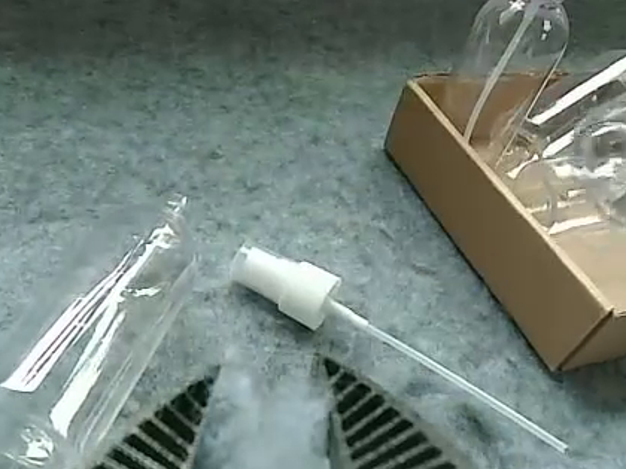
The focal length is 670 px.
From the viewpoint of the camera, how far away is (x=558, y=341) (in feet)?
0.898

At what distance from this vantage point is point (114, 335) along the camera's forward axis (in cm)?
23.8

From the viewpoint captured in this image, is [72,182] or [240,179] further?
[240,179]

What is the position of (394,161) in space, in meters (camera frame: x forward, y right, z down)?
(0.359, 0.042, -0.038)

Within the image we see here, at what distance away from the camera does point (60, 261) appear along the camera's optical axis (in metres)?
0.257

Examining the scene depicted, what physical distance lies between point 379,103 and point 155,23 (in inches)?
5.49

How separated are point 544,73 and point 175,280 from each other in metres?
0.190

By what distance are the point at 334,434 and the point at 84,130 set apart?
0.248 m

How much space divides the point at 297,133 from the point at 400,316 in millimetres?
124

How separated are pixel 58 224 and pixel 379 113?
19.6 centimetres

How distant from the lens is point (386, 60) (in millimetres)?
438

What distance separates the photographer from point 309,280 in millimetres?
255

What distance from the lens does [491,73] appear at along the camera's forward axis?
1.048 feet

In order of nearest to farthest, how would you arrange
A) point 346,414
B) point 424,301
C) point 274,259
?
point 346,414
point 274,259
point 424,301

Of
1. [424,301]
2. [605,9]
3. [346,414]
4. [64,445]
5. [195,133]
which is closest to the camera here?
[346,414]

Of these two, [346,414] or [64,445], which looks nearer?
[346,414]

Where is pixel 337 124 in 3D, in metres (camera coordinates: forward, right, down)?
(0.374, 0.013, -0.060)

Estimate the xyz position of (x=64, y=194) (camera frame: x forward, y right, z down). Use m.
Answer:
(0.283, -0.105, -0.017)

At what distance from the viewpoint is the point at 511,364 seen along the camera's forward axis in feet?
0.916

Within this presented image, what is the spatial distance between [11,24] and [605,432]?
35.0 cm

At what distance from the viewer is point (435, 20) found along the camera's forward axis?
49.7 cm

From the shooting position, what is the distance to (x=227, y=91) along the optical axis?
37.0 cm

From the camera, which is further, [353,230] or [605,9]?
[605,9]
